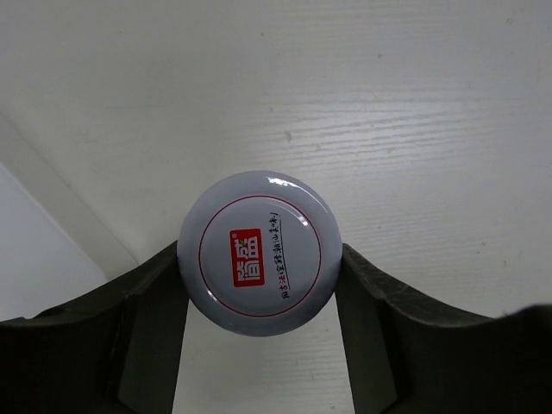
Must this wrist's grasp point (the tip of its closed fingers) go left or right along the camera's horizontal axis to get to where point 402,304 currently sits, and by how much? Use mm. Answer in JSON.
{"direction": "right", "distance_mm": 35}

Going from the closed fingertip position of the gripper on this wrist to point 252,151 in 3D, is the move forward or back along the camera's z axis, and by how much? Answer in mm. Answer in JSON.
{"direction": "forward", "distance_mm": 65}

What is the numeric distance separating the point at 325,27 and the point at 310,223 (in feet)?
0.497

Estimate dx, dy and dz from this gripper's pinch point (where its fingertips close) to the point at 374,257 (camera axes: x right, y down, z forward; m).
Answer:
(0.068, 0.013, 0.068)

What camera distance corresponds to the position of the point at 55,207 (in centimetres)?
21.0

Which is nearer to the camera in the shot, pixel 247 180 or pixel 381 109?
pixel 247 180

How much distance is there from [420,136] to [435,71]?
0.140 ft

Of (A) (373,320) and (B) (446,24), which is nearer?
(A) (373,320)

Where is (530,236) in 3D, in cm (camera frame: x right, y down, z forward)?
(16.4, 1.6, 21.7)

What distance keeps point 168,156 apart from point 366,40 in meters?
0.145

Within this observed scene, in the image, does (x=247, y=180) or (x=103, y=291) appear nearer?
(x=103, y=291)

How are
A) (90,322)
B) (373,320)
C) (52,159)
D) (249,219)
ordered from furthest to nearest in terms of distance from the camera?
1. (52,159)
2. (249,219)
3. (373,320)
4. (90,322)

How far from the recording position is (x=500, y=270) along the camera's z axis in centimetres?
21.8

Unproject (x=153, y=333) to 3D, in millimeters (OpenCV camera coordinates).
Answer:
(-36, 35, 98)

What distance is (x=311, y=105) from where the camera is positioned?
214mm

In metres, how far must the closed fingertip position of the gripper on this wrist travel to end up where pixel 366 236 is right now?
0.092

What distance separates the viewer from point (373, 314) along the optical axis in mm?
88

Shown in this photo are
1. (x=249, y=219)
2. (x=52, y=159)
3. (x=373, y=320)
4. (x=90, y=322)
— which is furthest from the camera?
(x=52, y=159)

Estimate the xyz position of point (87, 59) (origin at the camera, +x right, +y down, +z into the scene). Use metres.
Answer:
(-0.121, -0.096, 0.211)

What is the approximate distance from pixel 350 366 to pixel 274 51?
18.5 cm

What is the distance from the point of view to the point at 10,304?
212mm

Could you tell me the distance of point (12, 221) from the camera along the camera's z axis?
0.211m

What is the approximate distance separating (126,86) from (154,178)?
0.061m

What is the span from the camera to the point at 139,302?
87 millimetres

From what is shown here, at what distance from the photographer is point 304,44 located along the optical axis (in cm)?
21.3

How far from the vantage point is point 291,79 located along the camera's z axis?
0.213 metres
